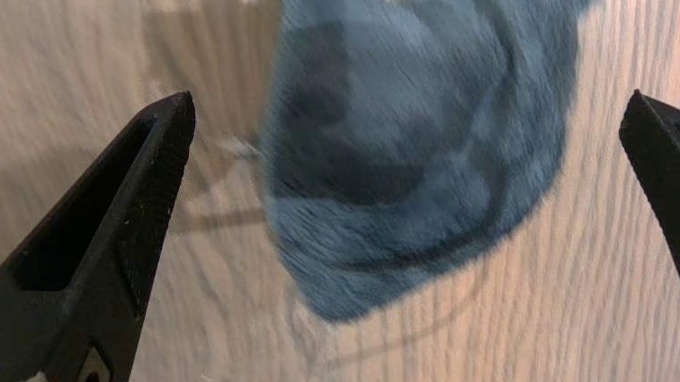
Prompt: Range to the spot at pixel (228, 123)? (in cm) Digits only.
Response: 22.8

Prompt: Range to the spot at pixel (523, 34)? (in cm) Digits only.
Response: 19.1

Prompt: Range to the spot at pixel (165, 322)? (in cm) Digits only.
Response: 26.7

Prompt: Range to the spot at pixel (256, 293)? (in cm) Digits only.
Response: 26.7

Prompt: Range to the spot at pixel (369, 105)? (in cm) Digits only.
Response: 17.9

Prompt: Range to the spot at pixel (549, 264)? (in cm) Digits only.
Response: 28.8

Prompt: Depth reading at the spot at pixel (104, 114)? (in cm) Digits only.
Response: 22.0

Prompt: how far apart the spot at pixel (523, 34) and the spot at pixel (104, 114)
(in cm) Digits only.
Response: 15.6

